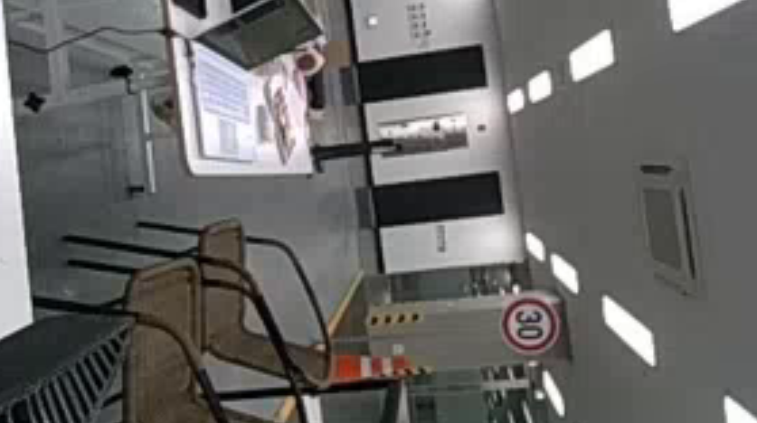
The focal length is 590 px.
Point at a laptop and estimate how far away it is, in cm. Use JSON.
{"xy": [272, 25], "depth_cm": 131.4}
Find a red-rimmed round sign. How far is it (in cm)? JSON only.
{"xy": [533, 324], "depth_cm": 467.2}
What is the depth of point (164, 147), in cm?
266.5
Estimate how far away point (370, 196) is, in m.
9.133
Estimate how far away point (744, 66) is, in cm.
290.9
